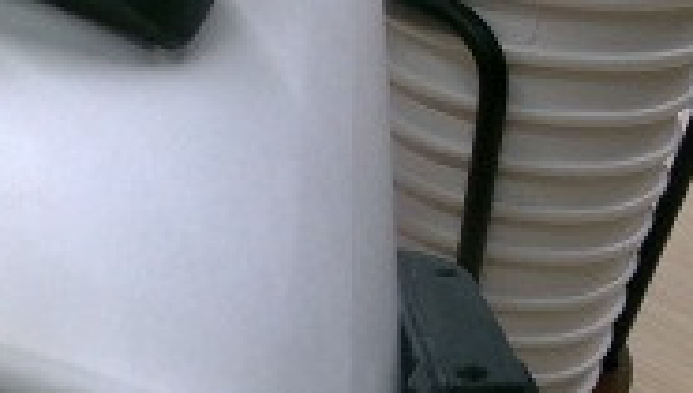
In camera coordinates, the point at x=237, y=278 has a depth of 0.070 metres.
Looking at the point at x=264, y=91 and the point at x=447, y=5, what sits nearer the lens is the point at x=264, y=91.
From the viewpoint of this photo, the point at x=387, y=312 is 0.089 metres away.
